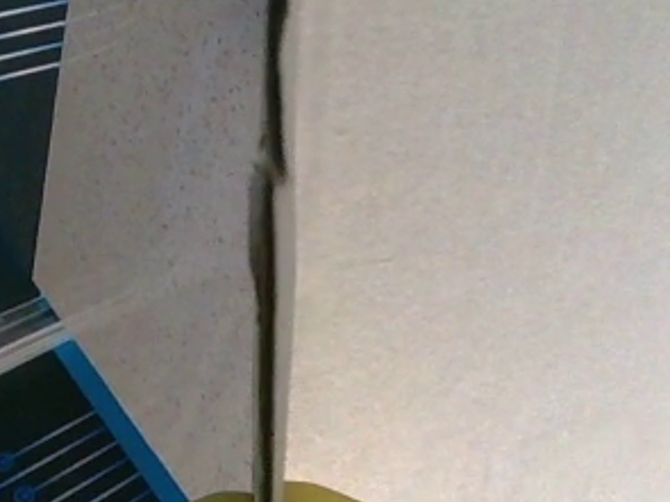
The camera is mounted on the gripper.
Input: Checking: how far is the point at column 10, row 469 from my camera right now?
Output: 76.7 cm
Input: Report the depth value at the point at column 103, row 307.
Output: 70.9 cm
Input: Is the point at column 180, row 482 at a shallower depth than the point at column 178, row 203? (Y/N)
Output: N
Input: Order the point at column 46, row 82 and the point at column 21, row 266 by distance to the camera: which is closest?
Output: The point at column 46, row 82
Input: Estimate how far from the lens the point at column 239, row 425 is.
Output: 61.8 cm
